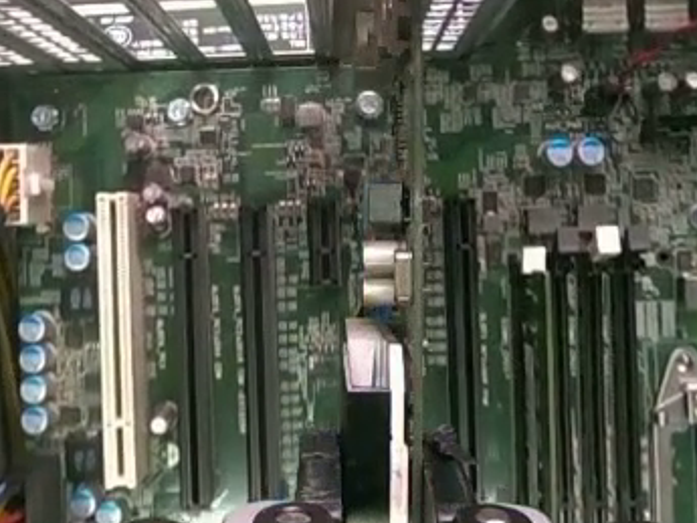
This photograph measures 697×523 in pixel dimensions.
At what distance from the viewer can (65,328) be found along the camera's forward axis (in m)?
0.241

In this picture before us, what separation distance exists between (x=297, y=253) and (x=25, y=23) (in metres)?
0.101

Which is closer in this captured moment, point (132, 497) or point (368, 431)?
point (368, 431)

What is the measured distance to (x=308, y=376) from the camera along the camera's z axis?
24.5cm

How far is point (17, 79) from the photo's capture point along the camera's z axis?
24.0cm

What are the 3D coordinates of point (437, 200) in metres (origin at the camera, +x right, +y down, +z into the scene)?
(0.027, -0.019, 0.242)

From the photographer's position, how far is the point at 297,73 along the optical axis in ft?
0.793

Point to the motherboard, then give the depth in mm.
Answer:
[667,219], 243 mm

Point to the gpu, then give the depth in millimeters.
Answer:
(394, 380), 135 millimeters

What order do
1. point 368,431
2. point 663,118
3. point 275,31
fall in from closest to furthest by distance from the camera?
point 368,431 < point 275,31 < point 663,118

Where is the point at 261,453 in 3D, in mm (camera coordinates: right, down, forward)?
(-26, 58, 245)

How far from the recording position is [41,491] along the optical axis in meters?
0.231

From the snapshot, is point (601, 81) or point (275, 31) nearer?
point (275, 31)

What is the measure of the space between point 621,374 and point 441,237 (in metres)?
0.068

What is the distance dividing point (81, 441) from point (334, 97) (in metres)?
0.129

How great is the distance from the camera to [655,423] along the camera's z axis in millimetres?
244

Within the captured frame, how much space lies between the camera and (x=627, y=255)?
0.228 metres

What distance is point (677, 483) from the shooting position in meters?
0.245

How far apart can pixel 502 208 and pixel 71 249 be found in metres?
0.130
